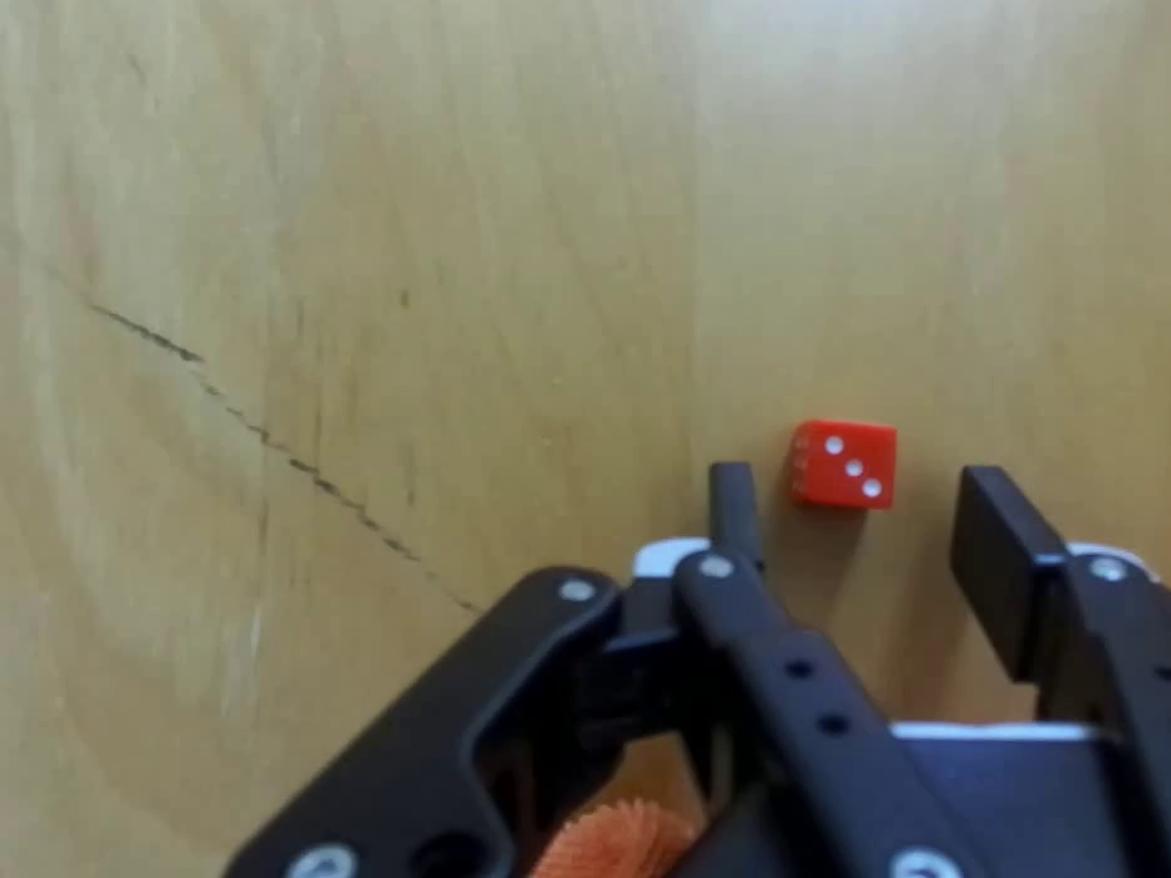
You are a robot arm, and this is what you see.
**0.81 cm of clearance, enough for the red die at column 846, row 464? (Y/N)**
N.

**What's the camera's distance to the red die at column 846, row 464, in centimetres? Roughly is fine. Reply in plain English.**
I'd estimate 16 cm.

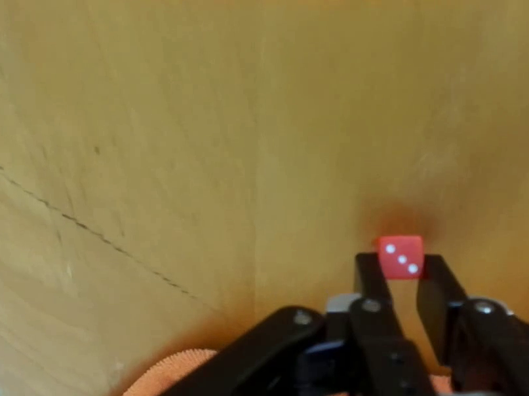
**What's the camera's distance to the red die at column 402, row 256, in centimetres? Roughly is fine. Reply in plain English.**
I'd estimate 17 cm.

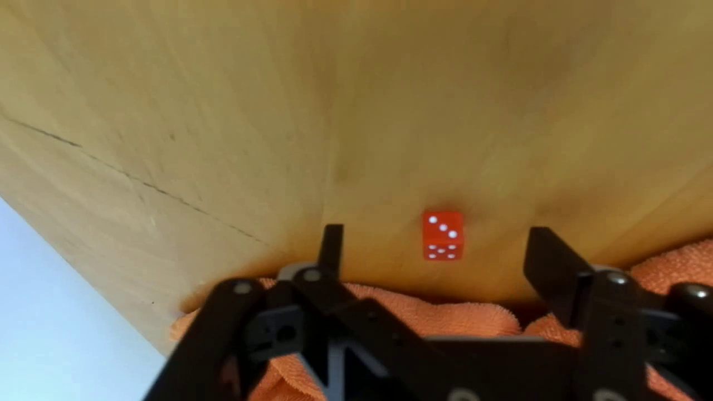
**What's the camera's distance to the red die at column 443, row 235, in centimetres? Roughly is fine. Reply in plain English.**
I'd estimate 17 cm.

